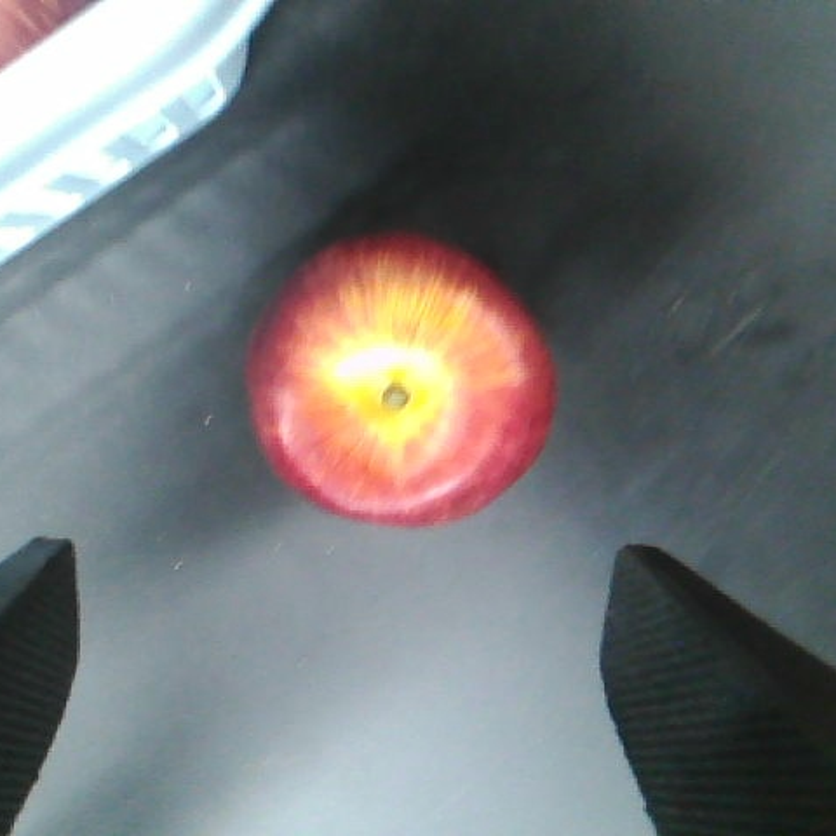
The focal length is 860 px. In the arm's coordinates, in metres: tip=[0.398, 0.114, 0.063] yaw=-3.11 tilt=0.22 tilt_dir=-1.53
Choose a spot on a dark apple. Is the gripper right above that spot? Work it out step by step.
Dark apple: at (403, 373)
Going straight down, the gripper lands at: (349, 459)
Error right in the picture: about 0.013 m
Error up in the picture: about 0.022 m
Picture right, in the arm's axes = (cos(yaw), sin(yaw)) = (cos(-3.11), sin(-3.11)) = (-1.000, -0.032)
Picture up, in the arm's axes = (-sin(yaw), cos(yaw)) = (0.032, -1.000)
Move = error right * picture right + error up * picture up = 0.013 * (-1.000, -0.032) + 0.022 * (0.032, -1.000) = (-0.012, -0.022) m
Target = tip + move = (0.398, 0.114) + (-0.012, -0.022) = (0.386, 0.092) m
Length of the move = sqrt((-0.012)^2 + (-0.022)^2) = 0.025 m
Lined up (within 0.02 m)? 0.025 >= 0.02, so no
